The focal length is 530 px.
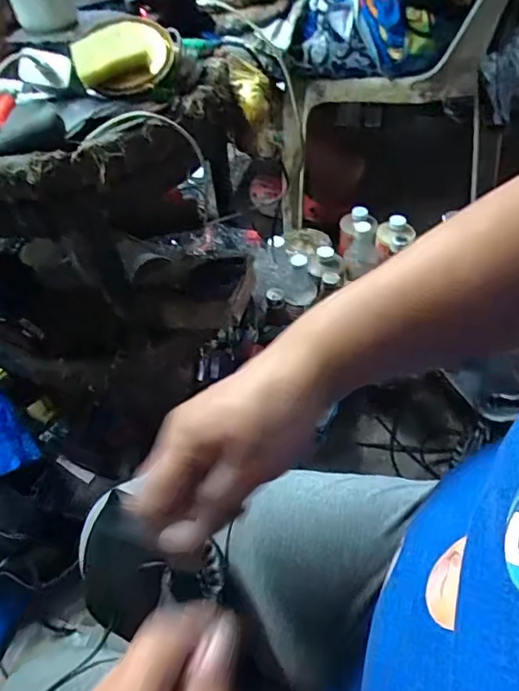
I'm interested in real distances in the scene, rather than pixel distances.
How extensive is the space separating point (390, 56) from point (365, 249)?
1.070 feet

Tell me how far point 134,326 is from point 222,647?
19.50 inches

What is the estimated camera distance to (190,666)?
20.5 centimetres

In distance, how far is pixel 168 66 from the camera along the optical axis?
51.7 centimetres

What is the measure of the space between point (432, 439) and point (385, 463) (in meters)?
0.095

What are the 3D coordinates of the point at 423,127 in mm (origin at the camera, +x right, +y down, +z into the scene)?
(484, -644, 1565)

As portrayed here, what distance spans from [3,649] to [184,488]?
2.098 feet

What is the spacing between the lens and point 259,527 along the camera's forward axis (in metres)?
0.364

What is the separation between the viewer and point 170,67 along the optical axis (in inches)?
20.49

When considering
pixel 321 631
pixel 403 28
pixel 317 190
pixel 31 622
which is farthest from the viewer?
pixel 317 190

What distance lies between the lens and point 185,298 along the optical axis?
0.661m

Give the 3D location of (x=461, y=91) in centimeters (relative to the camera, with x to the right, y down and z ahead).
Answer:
(34.9, -43.8, 91.6)

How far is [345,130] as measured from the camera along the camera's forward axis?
156.2 centimetres

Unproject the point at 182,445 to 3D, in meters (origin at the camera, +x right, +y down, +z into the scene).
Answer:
(-0.038, 0.050, 0.262)

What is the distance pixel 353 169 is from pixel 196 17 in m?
0.603

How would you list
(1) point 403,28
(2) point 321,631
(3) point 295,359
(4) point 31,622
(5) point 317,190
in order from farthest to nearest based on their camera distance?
(5) point 317,190 > (1) point 403,28 > (4) point 31,622 > (2) point 321,631 > (3) point 295,359

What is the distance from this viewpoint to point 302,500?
37.2 cm

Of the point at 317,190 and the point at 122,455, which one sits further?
the point at 317,190

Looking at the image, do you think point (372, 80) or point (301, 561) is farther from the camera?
point (372, 80)

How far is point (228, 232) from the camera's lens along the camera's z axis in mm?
769

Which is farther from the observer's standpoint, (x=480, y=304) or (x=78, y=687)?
(x=78, y=687)

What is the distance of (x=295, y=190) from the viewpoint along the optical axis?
1.121m

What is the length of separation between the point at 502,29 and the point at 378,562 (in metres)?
0.901
